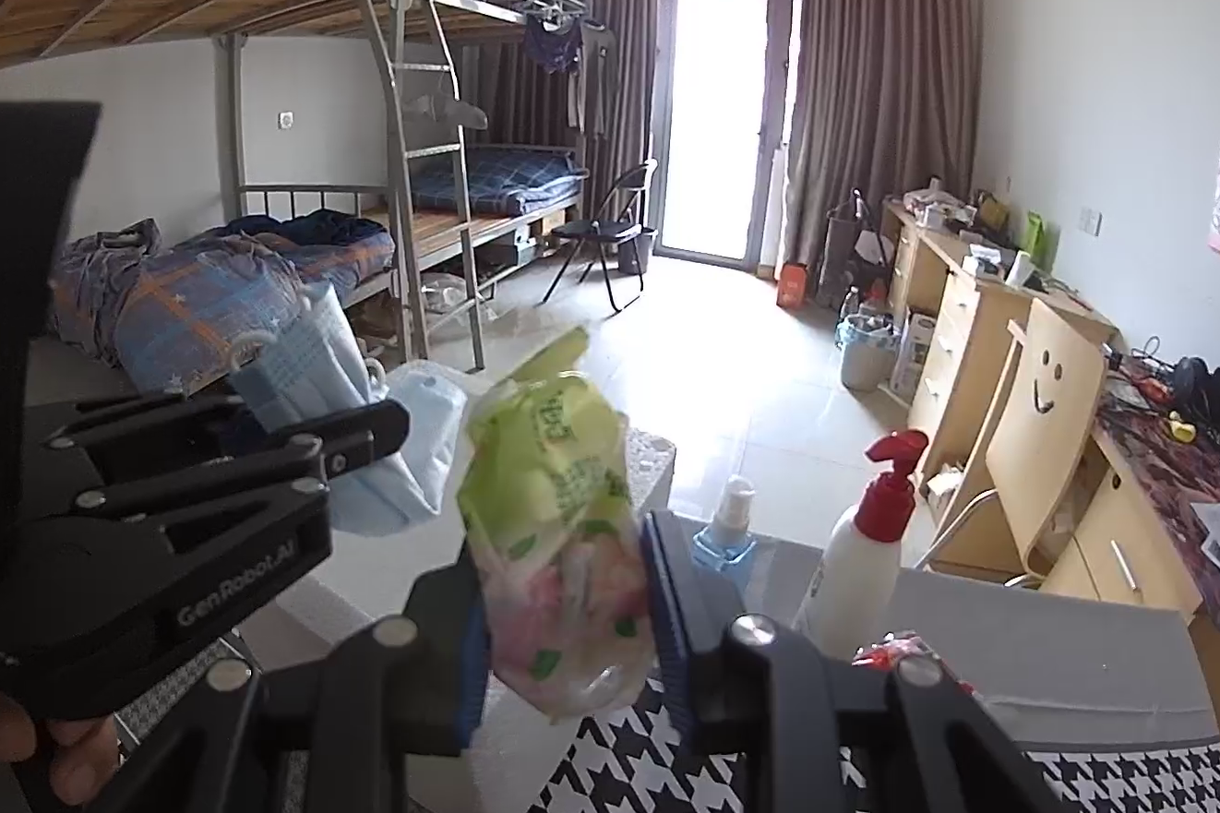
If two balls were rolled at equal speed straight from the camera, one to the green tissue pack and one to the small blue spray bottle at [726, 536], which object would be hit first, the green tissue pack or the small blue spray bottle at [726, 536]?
The green tissue pack.

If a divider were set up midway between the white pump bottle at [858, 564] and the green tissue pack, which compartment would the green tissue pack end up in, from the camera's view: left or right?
Left.

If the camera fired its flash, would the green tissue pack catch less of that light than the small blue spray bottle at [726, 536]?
No.

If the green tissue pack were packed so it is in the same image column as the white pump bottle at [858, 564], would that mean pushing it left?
No.

